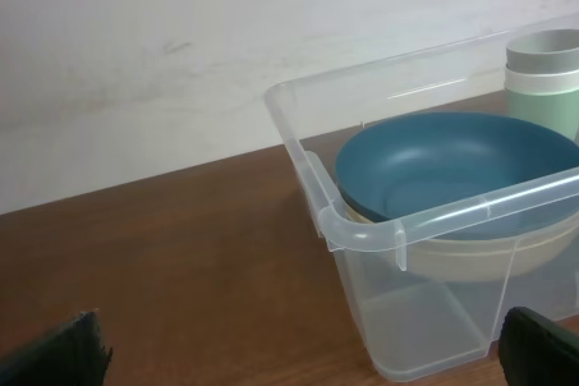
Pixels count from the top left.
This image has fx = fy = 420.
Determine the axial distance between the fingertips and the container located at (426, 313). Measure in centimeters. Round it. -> 11
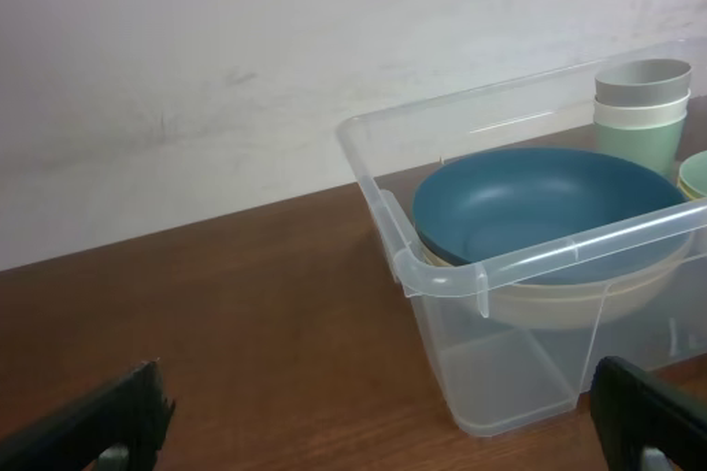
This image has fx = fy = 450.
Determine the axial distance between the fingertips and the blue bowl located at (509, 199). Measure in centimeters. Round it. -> 32
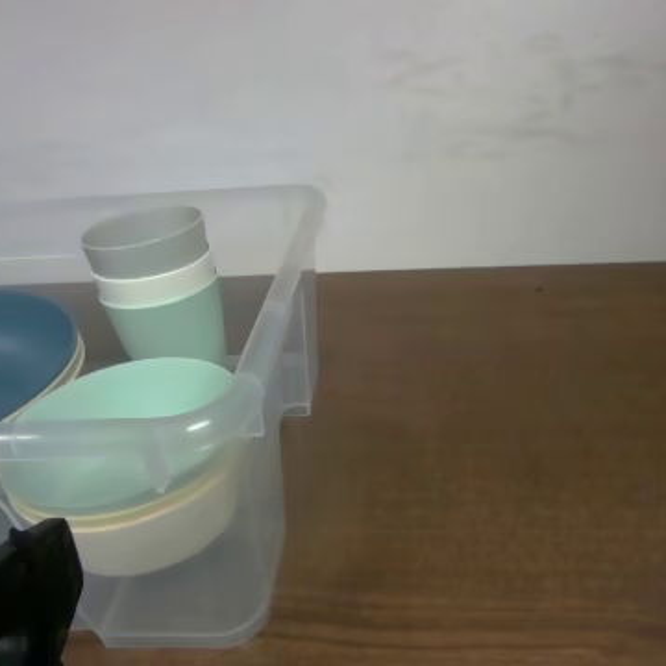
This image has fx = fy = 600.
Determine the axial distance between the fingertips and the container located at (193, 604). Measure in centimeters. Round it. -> 11
